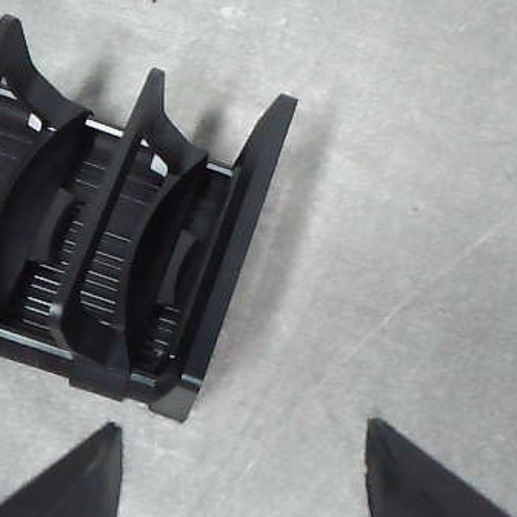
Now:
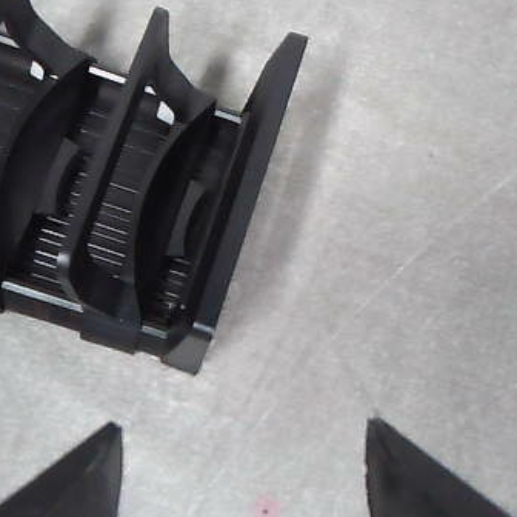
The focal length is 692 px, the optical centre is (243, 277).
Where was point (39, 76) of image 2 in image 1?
[36, 127]
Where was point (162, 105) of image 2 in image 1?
[155, 157]
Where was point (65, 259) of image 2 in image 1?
[57, 306]
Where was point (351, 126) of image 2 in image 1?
[339, 180]
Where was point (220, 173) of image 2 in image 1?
[211, 223]
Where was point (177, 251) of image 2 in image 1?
[167, 299]
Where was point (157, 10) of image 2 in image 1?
[154, 70]
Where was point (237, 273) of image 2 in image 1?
[226, 321]
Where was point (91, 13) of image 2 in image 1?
[89, 67]
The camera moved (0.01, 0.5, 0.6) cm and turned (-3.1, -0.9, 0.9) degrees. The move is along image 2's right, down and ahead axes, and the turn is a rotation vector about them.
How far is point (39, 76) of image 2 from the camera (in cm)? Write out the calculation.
Same point in image 1: (36, 127)
Lens distortion: small
Without the rotation = (36, 127) rotated by (3.1, 0.9, -0.9) degrees = (43, 91)
Parallax in y = 91 − 76 = 15 px
Pixels from centre = 91 − 277 = -186 px
Depth = (focal length × move down − pixels from centre × move ahead) / parallax = (692 × 0.5 − (-186) × 0.6) / 15 = (346 − (-111.6)) / 15 = 457.6 / 15 = 30.5 cm
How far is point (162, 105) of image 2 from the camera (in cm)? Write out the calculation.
Same point in image 1: (155, 157)
Lens distortion: small
Without the rotation = (155, 157) rotated by (3.1, 0.9, -0.9) degrees = (163, 120)
Parallax in y = 120 − 105 = 15 px
Pixels from centre = 120 − 277 = -157 px
Depth = (focal length × move down − pixels from centre × move ahead) / parallax = (692 × 0.5 − (-157) × 0.6) / 15 = (346 − (-94.2)) / 15 = 440.2 / 15 = 29.3 cm
